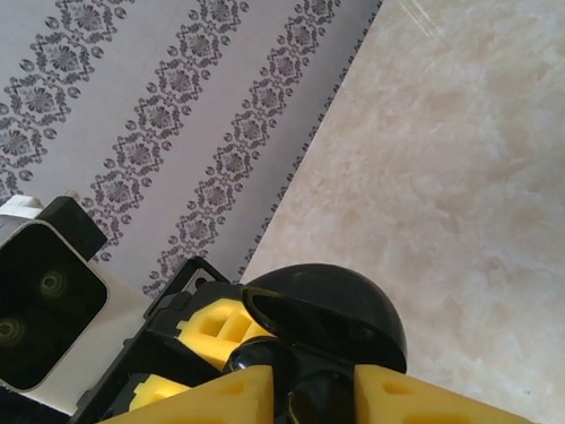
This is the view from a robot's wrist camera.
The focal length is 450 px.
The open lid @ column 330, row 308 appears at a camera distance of 10 cm.
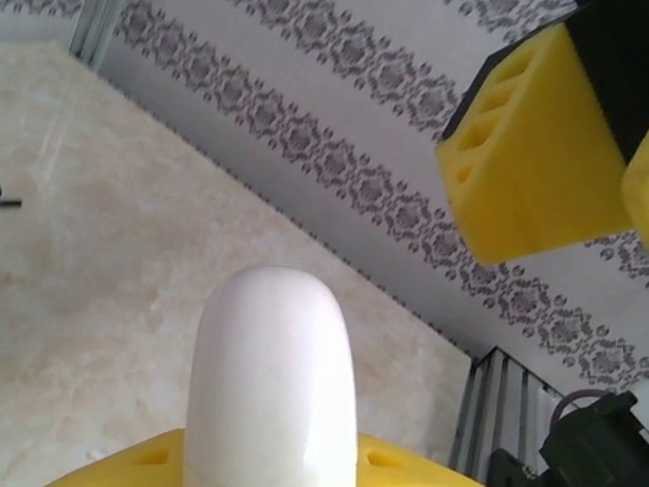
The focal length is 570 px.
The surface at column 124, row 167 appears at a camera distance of 61 cm.
